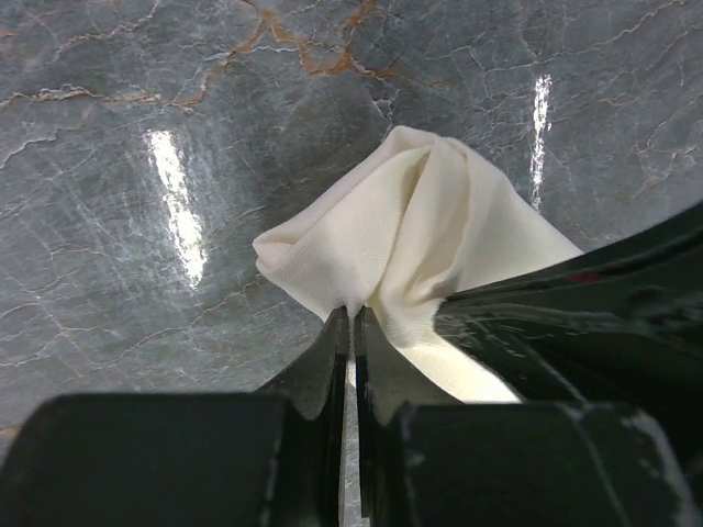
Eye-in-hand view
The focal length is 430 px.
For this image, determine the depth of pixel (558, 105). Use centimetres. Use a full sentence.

Pixel (558, 105) lies at roughly 16.0 centimetres from the camera.

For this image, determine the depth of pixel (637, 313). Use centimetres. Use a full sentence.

Pixel (637, 313) lies at roughly 8.0 centimetres from the camera.

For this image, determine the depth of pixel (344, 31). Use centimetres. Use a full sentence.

Pixel (344, 31) lies at roughly 13.7 centimetres from the camera.

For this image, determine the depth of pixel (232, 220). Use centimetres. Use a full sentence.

Pixel (232, 220) lies at roughly 15.2 centimetres from the camera.

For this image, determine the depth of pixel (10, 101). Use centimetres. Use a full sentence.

Pixel (10, 101) lies at roughly 12.7 centimetres from the camera.

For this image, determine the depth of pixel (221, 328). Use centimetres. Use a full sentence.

Pixel (221, 328) lies at roughly 16.6 centimetres from the camera.

